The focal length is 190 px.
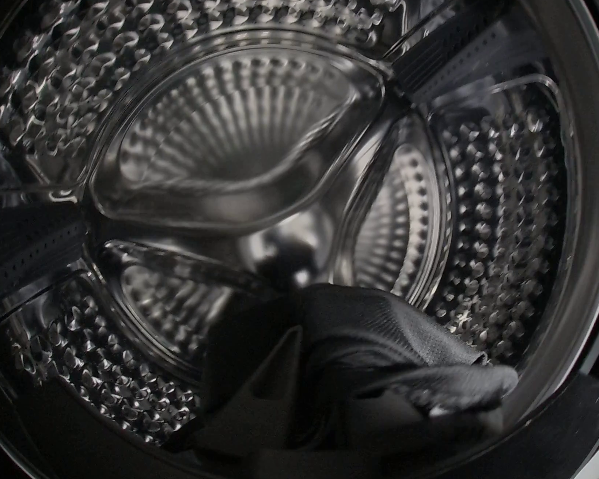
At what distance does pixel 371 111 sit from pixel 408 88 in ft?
0.173

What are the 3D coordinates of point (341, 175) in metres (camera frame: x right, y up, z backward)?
(0.043, 0.066, -0.186)

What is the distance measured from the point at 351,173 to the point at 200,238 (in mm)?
170

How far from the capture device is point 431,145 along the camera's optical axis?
0.217 metres

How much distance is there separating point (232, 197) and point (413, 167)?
0.242 meters

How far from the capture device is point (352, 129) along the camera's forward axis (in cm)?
18.8

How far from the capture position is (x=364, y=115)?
19.0 centimetres

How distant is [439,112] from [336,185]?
189mm

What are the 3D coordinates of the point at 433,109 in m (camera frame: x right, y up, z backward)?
(0.180, 0.175, -0.184)

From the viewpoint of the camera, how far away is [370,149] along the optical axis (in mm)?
195

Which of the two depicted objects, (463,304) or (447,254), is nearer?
(463,304)

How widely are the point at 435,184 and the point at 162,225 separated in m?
0.363

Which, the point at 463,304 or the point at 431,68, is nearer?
the point at 431,68

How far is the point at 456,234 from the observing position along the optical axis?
0.233 meters

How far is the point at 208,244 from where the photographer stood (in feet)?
0.601

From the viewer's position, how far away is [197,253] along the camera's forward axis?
0.604 feet

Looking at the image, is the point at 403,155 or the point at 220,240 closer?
the point at 220,240

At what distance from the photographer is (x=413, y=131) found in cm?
20.6

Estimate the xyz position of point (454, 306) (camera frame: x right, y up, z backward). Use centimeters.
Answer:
(22.8, -10.4, -22.1)

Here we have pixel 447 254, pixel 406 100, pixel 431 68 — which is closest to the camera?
pixel 431 68

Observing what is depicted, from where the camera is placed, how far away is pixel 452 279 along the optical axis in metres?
0.237

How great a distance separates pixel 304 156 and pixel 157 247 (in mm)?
183

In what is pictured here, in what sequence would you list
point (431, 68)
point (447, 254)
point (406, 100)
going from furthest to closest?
point (447, 254) > point (406, 100) > point (431, 68)
